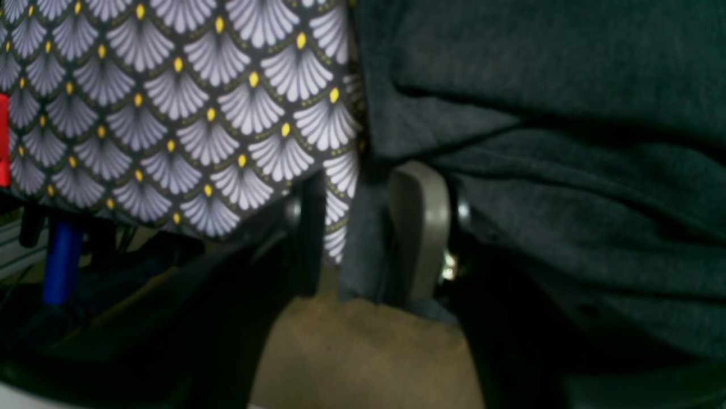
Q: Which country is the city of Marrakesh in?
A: Marrakesh is in Morocco.
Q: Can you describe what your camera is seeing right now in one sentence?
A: My dark gripper fingers are blurred in the foreground, in front of a rumpled dark grey cloth, a fabric or surface with a repeating fan-shaped pattern and yellow dots, and a plain brownish surface.
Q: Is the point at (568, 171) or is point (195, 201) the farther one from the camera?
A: point (195, 201)
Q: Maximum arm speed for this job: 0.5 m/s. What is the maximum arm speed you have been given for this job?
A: The maximum arm speed is 0.5 m/s.
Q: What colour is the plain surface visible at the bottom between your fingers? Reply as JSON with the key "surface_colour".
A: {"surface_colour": "brown"}
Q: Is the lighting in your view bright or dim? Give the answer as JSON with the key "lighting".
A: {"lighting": "dim"}
